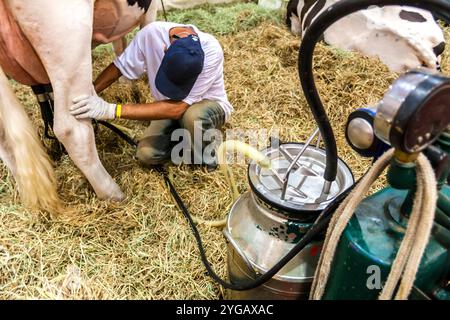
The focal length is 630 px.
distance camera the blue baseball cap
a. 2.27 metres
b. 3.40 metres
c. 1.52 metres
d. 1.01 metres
a.
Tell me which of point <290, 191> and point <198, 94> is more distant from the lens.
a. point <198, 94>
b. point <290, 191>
a.
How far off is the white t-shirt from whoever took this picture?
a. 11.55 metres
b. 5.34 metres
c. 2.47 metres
c.
